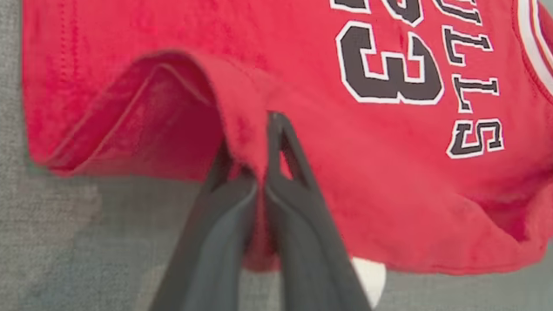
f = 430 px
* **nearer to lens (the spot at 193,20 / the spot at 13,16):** The spot at 13,16.
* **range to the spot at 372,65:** 22.5 cm.
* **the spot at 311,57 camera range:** 20.0 cm.
